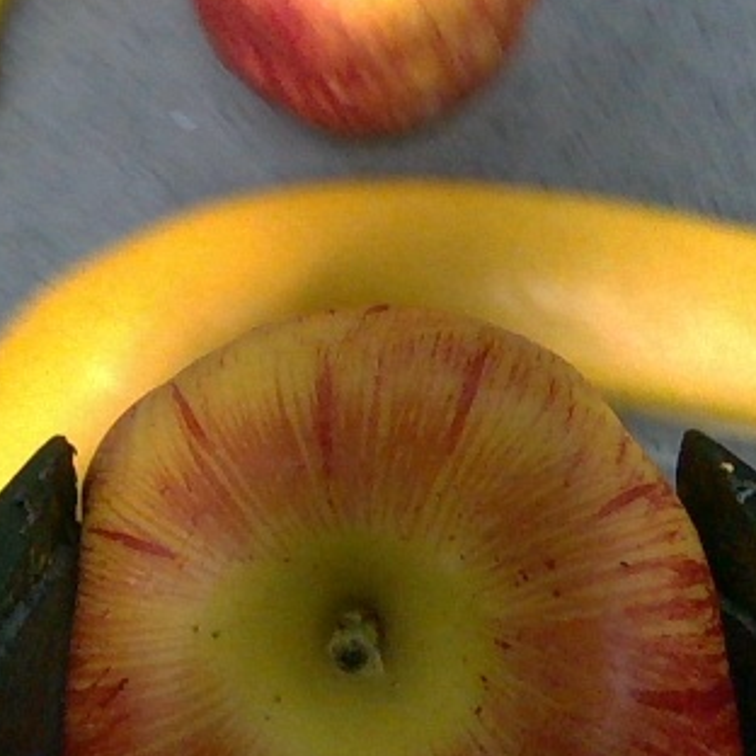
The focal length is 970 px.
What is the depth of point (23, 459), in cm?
17.3
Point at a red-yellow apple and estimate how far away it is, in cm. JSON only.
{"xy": [393, 573], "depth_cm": 8.0}
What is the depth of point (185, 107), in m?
0.228
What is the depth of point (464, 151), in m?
0.208
